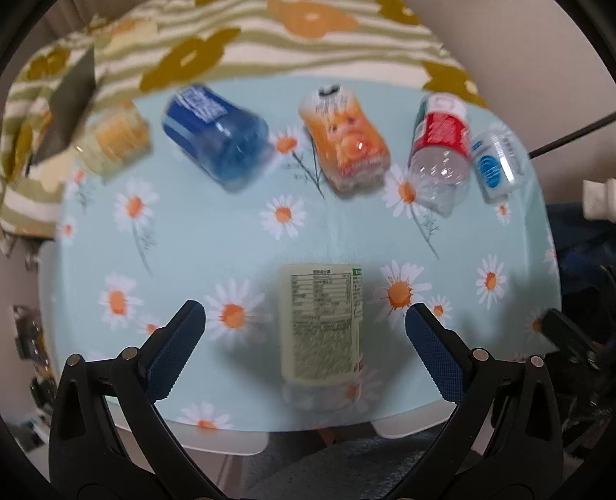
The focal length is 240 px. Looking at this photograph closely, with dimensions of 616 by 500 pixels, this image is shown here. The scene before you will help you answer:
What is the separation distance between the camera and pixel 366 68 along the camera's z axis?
0.386 meters

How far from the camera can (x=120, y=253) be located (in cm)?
19.3

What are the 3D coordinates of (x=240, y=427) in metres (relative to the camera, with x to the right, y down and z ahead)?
(-0.065, 0.190, 0.170)

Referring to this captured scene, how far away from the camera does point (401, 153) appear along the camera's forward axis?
239 millimetres

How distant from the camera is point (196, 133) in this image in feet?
0.538

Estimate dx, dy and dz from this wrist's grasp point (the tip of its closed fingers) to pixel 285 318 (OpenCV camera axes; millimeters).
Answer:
(-14, 20, 19)

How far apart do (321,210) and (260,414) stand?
0.207 m

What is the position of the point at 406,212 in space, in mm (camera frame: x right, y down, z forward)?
(102, -24, 226)

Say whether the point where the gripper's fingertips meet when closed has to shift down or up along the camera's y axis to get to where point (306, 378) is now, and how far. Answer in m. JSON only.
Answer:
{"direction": "down", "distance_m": 0.060}

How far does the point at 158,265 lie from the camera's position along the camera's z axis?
0.643 feet

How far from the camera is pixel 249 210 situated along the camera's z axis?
21.3 cm

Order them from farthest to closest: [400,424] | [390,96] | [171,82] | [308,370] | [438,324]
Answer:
[171,82], [390,96], [400,424], [308,370], [438,324]

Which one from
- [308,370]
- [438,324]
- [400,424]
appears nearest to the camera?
[438,324]

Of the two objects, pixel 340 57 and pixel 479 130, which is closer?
pixel 479 130

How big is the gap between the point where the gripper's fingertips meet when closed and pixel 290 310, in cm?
2.4

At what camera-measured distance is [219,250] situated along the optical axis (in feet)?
0.671

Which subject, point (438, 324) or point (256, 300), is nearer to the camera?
point (438, 324)

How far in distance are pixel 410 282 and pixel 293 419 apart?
0.177 m

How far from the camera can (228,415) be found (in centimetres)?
17.2

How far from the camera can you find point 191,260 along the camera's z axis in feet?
0.657

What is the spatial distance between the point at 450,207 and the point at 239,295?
0.787ft

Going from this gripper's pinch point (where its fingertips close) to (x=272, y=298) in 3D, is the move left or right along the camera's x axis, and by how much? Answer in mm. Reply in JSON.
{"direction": "left", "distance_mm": 29}

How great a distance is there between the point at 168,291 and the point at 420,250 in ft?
0.817

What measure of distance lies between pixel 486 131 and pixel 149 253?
397 millimetres

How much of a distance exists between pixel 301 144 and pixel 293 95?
0.072 m

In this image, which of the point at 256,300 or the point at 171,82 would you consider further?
the point at 171,82

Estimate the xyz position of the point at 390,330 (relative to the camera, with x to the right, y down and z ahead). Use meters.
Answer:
(0.080, 0.091, 0.203)
